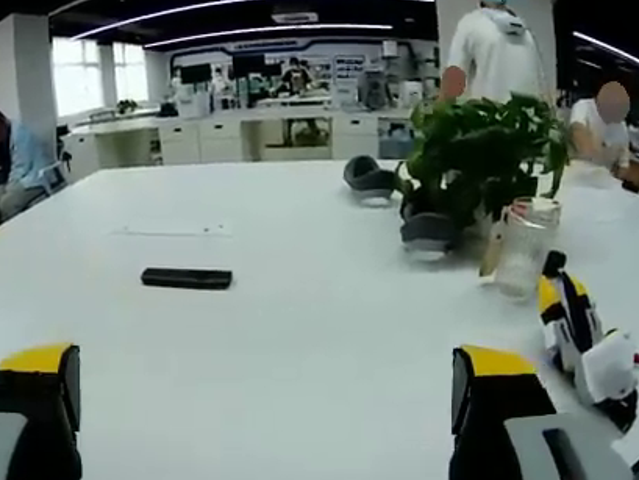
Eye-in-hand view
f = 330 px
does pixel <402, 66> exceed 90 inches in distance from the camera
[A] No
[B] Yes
B
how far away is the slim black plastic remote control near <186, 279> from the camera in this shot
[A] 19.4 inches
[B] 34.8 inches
A
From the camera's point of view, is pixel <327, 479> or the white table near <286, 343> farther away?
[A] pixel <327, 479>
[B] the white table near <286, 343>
B
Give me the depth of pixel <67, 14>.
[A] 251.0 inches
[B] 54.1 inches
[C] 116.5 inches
C
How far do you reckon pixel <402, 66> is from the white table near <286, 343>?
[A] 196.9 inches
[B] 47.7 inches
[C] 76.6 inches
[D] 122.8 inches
A
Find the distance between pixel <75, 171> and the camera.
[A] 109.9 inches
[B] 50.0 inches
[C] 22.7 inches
A
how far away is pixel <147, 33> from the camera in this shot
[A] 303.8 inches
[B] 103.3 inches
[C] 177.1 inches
C
